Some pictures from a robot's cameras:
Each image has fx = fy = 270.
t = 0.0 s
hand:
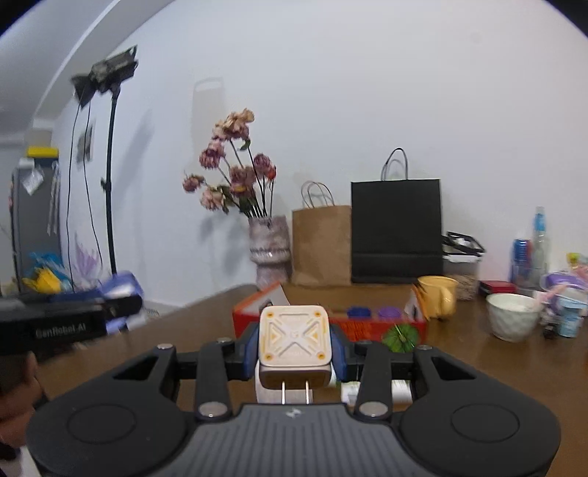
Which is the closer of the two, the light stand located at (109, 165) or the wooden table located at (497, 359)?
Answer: the wooden table
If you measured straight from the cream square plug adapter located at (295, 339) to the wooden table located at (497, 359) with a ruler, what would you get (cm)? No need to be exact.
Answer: 40 cm
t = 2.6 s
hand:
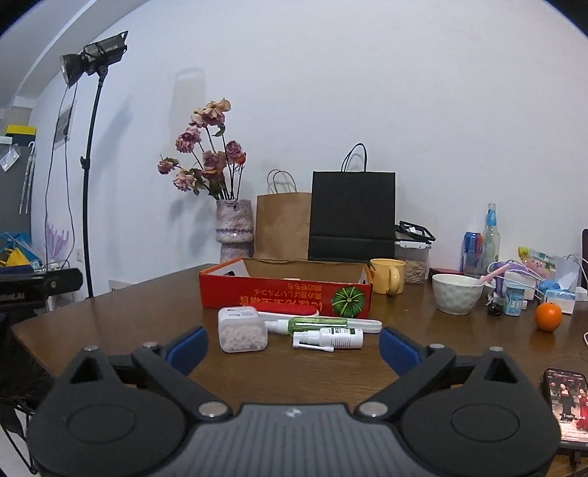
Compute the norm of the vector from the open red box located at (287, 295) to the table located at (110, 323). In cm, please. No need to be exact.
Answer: 33 cm
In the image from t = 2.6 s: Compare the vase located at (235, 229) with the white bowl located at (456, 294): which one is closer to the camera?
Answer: the white bowl
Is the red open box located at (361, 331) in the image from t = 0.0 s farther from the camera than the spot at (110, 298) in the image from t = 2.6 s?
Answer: no
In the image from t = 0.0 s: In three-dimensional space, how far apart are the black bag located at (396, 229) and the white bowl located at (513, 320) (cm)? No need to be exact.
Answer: 39 cm
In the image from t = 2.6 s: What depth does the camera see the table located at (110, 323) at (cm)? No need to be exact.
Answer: 40 cm
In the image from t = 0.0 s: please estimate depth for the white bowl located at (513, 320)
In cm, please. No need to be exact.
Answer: 36 cm
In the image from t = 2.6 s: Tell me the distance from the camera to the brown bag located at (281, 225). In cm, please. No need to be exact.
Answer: 89 cm
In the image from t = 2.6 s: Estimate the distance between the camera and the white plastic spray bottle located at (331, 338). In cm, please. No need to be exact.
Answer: 36 cm
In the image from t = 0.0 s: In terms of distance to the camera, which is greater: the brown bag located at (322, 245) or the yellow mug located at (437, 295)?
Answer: the brown bag
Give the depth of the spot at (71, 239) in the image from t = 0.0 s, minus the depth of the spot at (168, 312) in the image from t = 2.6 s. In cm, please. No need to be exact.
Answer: 130 cm
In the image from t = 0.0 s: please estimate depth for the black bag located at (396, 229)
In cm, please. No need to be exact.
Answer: 68 cm
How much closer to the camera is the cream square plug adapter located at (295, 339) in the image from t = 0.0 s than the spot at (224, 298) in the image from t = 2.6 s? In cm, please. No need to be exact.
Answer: 38 cm
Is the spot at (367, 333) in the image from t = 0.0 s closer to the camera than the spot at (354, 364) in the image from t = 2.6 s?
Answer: no
